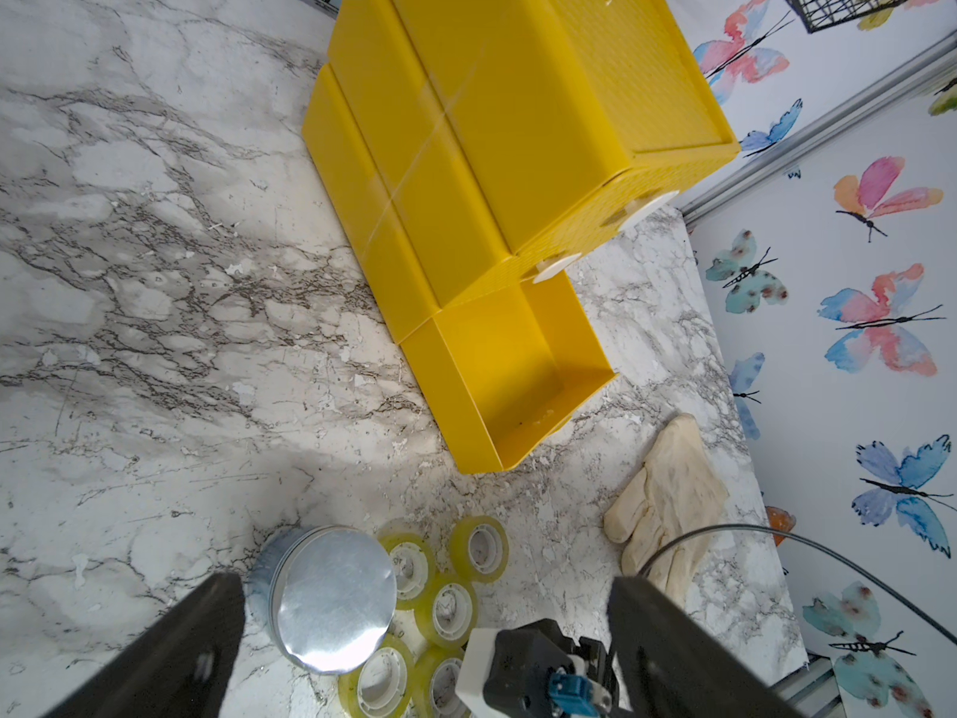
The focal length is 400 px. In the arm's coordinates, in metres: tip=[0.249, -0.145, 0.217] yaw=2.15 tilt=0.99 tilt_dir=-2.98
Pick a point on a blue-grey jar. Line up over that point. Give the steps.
Blue-grey jar: pixel (331, 597)
Where the gripper would land: (287, 570)
Offset right in the image ≈ 0.021 m
Offset up in the image ≈ -0.011 m
Image right, in the arm's axes = (cos(yaw), sin(yaw)) = (cos(2.15), sin(2.15)) = (-0.547, 0.837)
Image up, in the arm's axes = (-sin(yaw), cos(yaw)) = (-0.837, -0.547)
Move = offset right · image right + offset up · image up = 0.021 · (-0.547, 0.837) + (-0.011) · (-0.837, -0.547) = (-0.002, 0.024) m
Goal = tip + move = (0.249, -0.145) + (-0.002, 0.024) = (0.247, -0.121) m
Length of the move = √((-0.002)² + 0.024²) = 0.024 m
Lined up before moving (within 0.02 m)? 0.024 ≥ 0.02, so no
